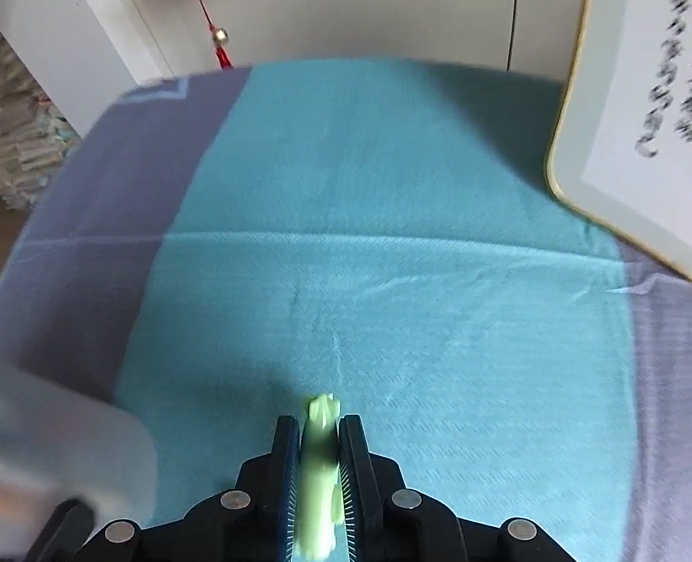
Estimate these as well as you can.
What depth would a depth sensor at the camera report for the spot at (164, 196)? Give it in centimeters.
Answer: 21.9
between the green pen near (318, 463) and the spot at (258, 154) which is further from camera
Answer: spot at (258, 154)
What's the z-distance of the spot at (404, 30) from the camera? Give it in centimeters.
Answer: 41.0
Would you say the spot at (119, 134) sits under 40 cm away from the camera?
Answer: Yes.
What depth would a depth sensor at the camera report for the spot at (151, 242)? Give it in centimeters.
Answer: 20.1
